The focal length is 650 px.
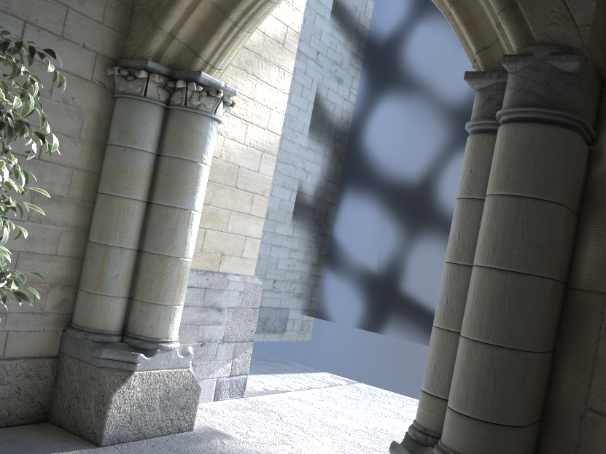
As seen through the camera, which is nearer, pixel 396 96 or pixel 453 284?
pixel 453 284

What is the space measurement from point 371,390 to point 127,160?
3049mm

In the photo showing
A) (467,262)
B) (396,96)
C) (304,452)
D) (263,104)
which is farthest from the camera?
(396,96)

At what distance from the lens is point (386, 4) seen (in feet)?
15.0

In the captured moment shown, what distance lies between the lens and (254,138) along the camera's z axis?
4012 mm

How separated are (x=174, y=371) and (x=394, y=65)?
8.45 ft

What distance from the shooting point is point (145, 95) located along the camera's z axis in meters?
3.05

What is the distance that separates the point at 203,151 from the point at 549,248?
175 cm

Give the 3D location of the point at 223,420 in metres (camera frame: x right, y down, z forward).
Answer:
(-0.44, 1.08, 3.57)

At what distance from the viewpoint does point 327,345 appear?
30.7 feet

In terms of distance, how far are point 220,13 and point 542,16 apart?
5.13ft

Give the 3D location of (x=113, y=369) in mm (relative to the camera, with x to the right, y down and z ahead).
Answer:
(-848, 638, 2915)

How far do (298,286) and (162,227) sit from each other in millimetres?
1772

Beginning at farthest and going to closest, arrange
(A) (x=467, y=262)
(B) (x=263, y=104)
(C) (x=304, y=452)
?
(B) (x=263, y=104)
(C) (x=304, y=452)
(A) (x=467, y=262)

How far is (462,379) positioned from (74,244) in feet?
6.35

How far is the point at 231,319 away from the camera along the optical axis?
401cm

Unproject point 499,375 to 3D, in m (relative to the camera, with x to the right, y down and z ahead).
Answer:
(0.60, 0.45, 1.92)

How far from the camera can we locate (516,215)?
6.42 feet

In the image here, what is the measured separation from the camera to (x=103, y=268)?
3.00 meters

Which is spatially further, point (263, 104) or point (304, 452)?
point (263, 104)

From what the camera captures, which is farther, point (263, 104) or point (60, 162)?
point (263, 104)

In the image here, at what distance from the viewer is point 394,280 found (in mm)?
4240

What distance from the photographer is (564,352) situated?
6.86 feet
